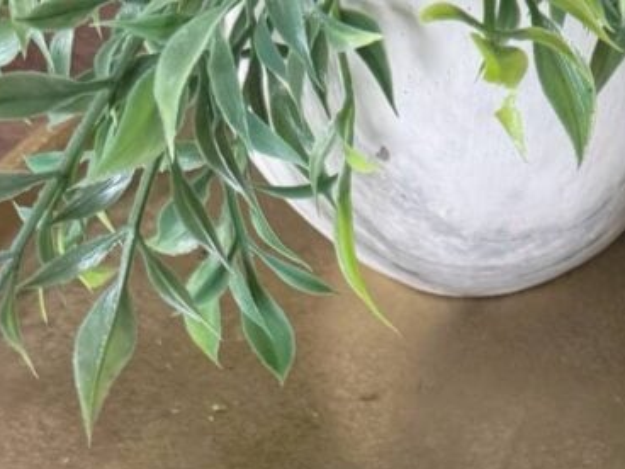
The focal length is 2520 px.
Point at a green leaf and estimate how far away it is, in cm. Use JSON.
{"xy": [102, 349], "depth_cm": 43.8}
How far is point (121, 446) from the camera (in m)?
0.542
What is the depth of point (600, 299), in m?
0.560
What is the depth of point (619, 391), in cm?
54.7
